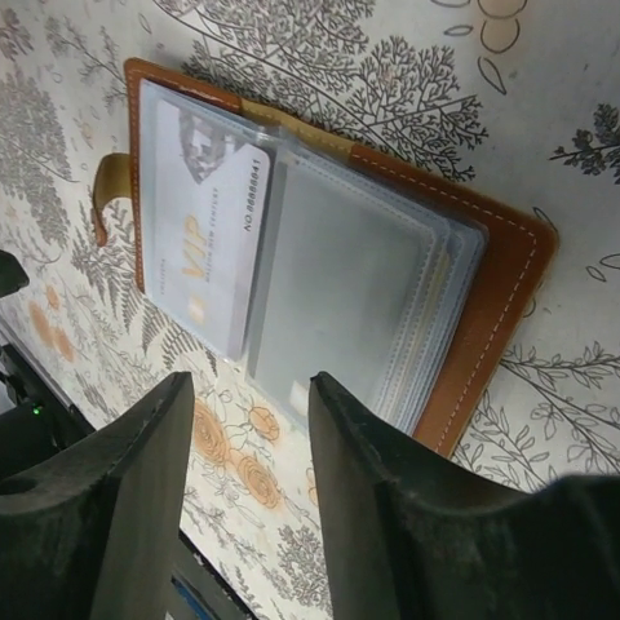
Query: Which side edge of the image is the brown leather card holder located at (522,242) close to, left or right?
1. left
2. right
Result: 2
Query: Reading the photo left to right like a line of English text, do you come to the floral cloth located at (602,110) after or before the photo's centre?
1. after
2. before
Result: 1
